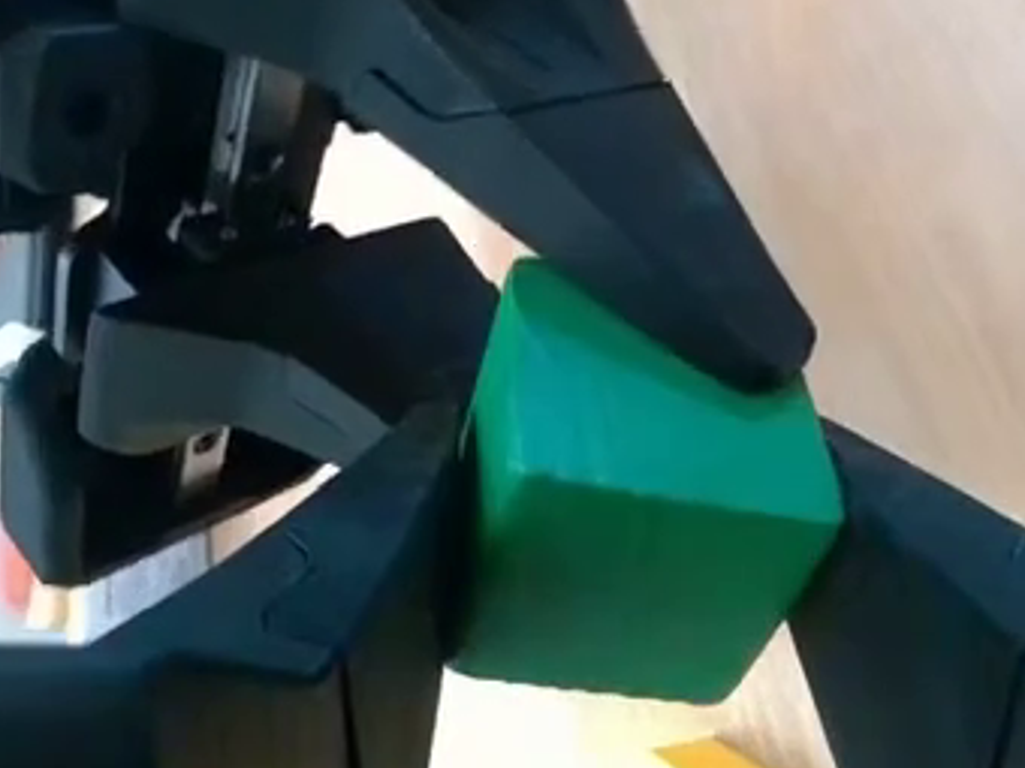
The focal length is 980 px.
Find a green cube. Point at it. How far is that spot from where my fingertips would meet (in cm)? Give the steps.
Where the fingertips would meet: at (622, 463), depth ≈ 11.0 cm
Green cube: at (661, 510), depth ≈ 8.0 cm
Ahead = object depth − fingertip depth = 8.0 − 11.0 = -3.0 cm
Right of the fingertips ≈ 0.1 cm
Down from the fingertips ≈ -0.1 cm
Straight-line distance = √(ahead² + right² + down²) = √((-3.0)² + 0.1² + (-0.1)²) = 3.0 cm
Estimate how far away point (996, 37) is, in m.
0.239
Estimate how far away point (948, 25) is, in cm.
24.8
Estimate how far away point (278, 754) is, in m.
0.046
